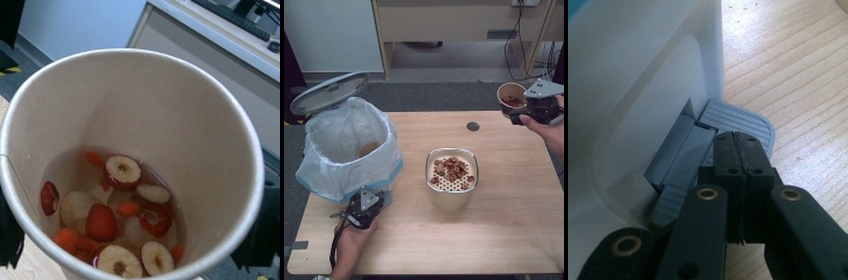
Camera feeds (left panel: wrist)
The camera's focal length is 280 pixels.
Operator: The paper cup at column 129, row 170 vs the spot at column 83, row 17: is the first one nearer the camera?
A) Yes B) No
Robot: A)
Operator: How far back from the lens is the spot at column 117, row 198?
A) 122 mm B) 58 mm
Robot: A)
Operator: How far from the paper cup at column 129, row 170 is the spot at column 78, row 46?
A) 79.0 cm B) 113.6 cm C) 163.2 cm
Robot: C)
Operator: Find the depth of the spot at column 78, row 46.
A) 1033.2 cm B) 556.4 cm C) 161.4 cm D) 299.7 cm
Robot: C)
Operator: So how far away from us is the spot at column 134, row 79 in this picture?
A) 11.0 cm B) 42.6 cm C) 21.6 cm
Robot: A)
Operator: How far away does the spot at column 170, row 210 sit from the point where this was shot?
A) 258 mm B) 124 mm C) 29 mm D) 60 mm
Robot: B)
